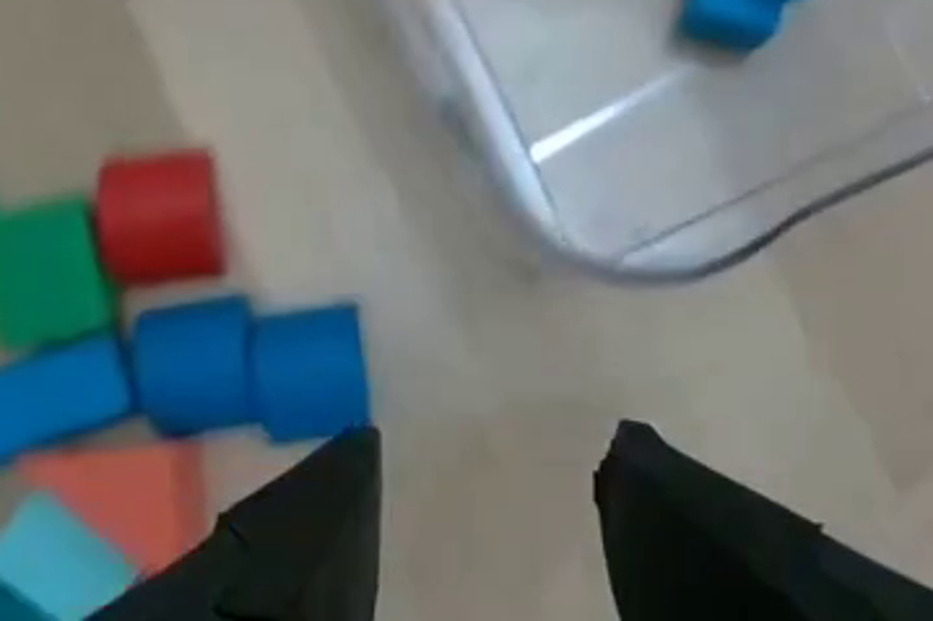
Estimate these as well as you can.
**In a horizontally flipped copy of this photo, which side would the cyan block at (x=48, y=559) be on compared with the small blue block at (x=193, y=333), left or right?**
right

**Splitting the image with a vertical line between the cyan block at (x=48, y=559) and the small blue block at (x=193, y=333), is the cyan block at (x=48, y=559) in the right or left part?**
left

